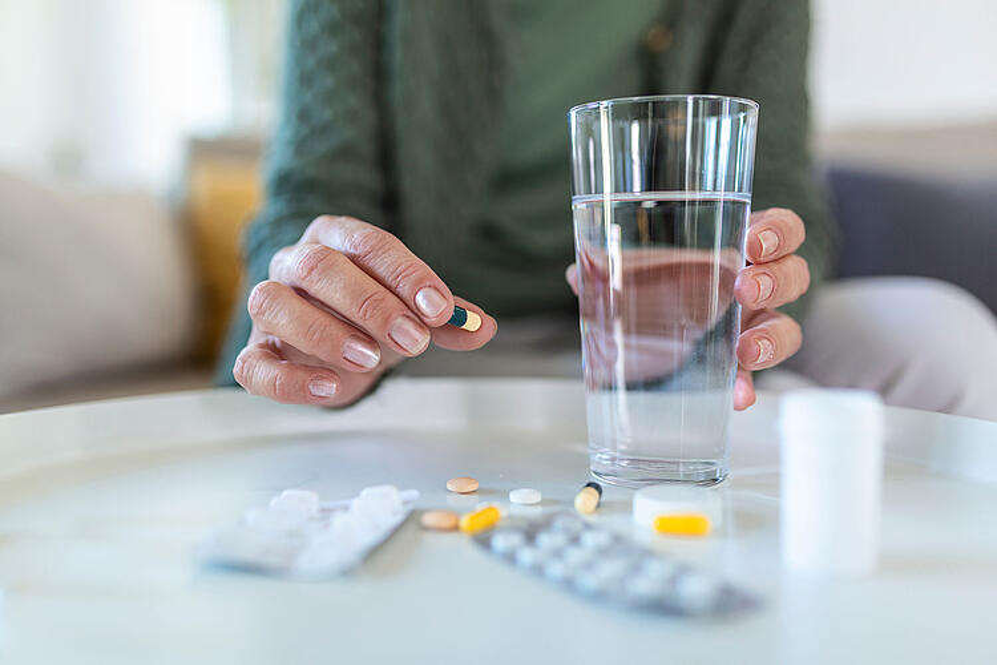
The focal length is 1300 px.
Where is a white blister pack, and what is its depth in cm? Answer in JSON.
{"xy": [310, 533], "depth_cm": 43.3}
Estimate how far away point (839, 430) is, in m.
0.38
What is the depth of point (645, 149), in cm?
48.0
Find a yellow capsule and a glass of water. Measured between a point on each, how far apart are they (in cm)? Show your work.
Yellow capsule: at (682, 524), depth ≈ 44.0 cm
Glass of water: at (661, 279), depth ≈ 48.6 cm
Gap in the image plane ≈ 8.4 cm
Depth gap = 48.6 - 44.0 = 4.6 cm
Straight-line distance = sqrt(gap in the image plane^2 + depth gap^2) = sqrt(8.4^2 + 4.6^2) = 9.6 cm
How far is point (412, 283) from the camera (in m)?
0.53
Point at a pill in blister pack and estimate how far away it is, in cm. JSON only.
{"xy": [610, 565], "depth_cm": 39.2}
